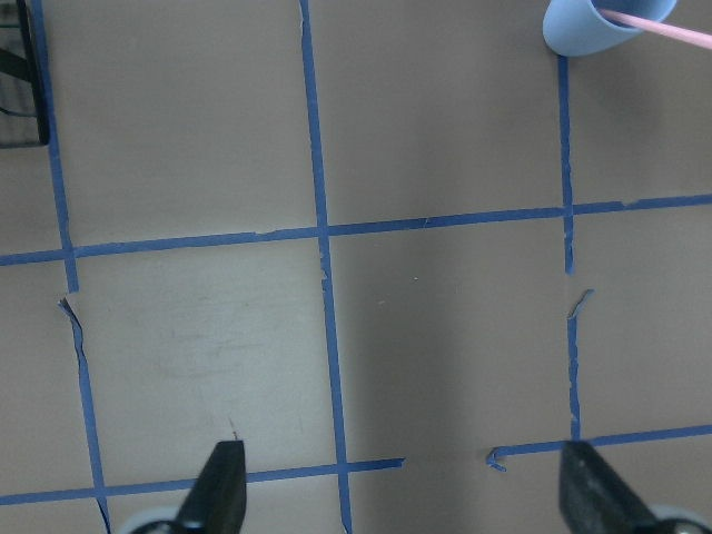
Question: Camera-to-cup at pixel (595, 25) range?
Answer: Approx. 0.398 m.

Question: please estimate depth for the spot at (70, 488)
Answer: Approx. 0.511 m.

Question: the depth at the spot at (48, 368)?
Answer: Approx. 0.498 m.

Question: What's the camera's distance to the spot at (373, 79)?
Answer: Approx. 0.485 m.

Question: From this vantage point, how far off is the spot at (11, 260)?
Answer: Approx. 0.485 m.

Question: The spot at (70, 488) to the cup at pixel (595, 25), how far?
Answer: Approx. 0.635 m.

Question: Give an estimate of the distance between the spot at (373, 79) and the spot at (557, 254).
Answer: Approx. 0.248 m.

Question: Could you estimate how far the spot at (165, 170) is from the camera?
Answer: Approx. 0.485 m.

